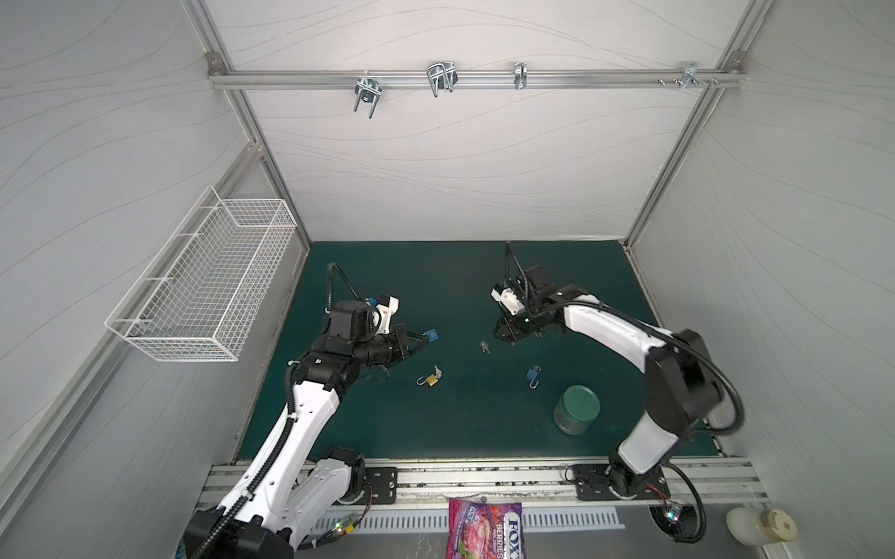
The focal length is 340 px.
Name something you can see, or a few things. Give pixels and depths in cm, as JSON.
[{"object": "aluminium base rail", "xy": [423, 481], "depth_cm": 76.3}, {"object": "small blue padlock", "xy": [532, 373], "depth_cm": 91.7}, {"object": "white slotted cable duct", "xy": [585, 519], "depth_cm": 71.8}, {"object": "white plastic bottle", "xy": [754, 527], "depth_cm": 64.8}, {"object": "brass padlock with key", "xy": [432, 380], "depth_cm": 90.2}, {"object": "white wire basket", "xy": [200, 299], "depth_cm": 69.2}]
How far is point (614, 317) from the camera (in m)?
0.57
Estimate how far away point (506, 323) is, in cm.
79.9
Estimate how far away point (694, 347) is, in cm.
48.5
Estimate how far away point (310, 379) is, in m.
0.52
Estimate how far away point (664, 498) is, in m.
0.73
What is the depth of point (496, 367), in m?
0.93
